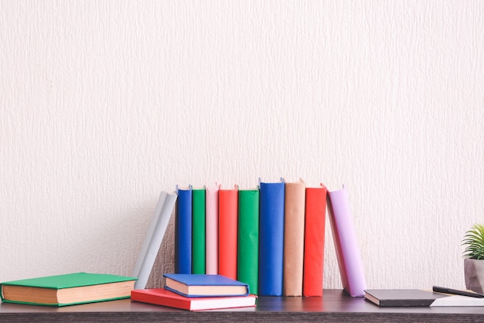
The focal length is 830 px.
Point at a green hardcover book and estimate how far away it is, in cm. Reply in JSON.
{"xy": [248, 238], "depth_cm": 159.7}
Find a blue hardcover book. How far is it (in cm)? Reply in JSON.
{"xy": [270, 238], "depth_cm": 159.4}
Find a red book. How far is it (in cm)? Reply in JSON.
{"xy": [190, 302], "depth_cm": 143.6}
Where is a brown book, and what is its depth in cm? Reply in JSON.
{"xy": [293, 237], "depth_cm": 159.8}
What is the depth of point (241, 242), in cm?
160.1
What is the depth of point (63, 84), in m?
1.762
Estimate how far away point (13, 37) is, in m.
1.762
